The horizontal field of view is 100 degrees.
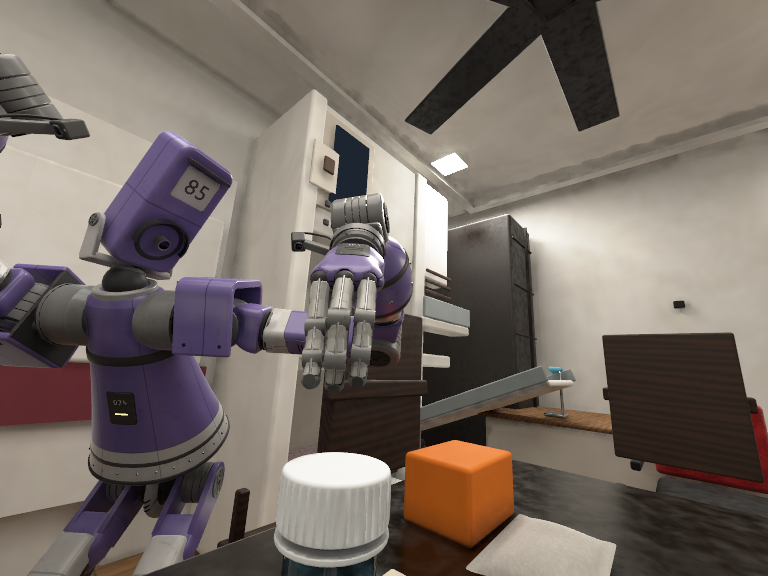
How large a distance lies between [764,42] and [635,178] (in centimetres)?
119.3

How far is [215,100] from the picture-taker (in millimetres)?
2316

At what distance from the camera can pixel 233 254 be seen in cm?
228.2

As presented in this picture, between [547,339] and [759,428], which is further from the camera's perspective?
[547,339]

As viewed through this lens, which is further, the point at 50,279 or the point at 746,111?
the point at 746,111

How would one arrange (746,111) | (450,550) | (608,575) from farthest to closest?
(746,111) > (450,550) > (608,575)

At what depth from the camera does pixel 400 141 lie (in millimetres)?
2819

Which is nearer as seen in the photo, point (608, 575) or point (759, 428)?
point (608, 575)

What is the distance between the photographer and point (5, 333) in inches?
21.79

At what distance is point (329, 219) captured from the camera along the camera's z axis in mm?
1994

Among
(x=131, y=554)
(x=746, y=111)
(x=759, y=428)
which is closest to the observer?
(x=759, y=428)

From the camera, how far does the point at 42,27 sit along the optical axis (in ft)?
5.475

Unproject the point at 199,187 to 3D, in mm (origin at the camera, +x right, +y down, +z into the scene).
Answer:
(-362, -197, 628)

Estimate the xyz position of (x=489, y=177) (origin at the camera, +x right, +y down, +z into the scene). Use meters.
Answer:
(1.128, -1.181, 3.421)

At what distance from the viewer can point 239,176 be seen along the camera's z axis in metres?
2.385

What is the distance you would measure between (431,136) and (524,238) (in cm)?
141.2

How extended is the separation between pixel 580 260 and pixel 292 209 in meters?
2.842

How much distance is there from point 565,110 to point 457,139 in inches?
33.41

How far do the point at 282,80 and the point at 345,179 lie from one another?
40.05 inches

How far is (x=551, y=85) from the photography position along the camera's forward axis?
2293 millimetres

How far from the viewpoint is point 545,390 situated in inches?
79.64

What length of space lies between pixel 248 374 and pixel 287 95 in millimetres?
2112

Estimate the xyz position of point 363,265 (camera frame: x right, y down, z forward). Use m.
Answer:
(-0.018, -0.020, 0.284)
